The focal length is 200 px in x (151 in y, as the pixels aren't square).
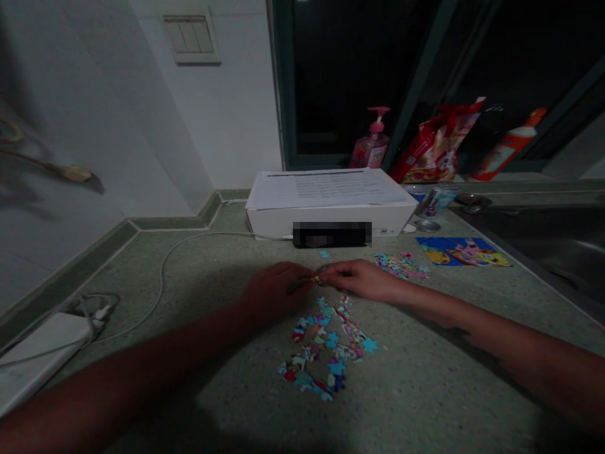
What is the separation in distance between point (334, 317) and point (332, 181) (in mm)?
373

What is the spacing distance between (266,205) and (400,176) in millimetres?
477

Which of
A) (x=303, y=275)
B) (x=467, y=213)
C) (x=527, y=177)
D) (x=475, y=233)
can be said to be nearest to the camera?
(x=303, y=275)

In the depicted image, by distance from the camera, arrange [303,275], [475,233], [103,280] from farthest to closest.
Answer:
[475,233], [103,280], [303,275]

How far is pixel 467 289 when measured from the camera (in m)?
0.358

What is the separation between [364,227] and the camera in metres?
0.423

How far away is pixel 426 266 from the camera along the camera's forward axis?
401 millimetres

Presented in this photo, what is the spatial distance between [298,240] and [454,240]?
365 mm

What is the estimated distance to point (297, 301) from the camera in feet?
1.012

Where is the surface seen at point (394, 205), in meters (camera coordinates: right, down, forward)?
(0.183, -0.056, 0.394)

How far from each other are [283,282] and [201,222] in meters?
0.331

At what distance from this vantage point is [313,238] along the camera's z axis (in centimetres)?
54.2

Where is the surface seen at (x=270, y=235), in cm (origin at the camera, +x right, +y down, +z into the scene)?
(-7.1, 2.5, 43.1)

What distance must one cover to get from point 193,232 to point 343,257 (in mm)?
393

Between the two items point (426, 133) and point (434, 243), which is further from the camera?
point (426, 133)

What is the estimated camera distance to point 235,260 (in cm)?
41.8

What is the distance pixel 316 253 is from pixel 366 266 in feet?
0.490

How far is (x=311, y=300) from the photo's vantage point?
33.1 centimetres

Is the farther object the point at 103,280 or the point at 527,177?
the point at 527,177

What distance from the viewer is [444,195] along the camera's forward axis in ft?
1.582

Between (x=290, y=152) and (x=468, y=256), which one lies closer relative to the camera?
(x=468, y=256)

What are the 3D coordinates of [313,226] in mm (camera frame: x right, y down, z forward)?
(22, -2, 425)

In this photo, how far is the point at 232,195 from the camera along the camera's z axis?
637mm
